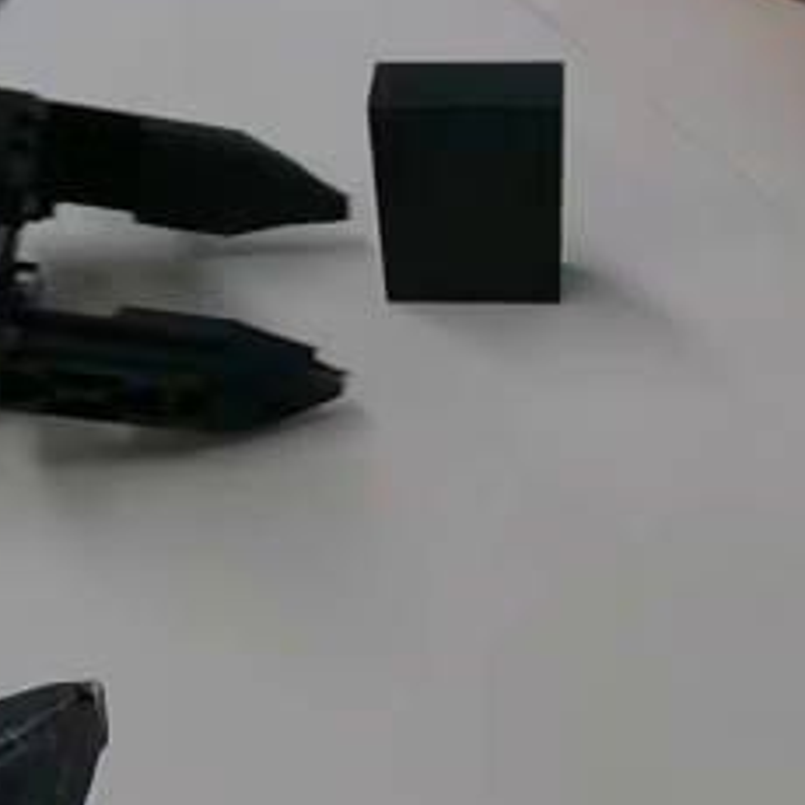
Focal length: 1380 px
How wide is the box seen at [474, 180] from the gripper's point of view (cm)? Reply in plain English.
The box seen at [474, 180] has a width of 4.3 cm.
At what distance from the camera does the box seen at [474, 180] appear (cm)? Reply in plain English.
The depth of the box seen at [474, 180] is 32.0 cm.
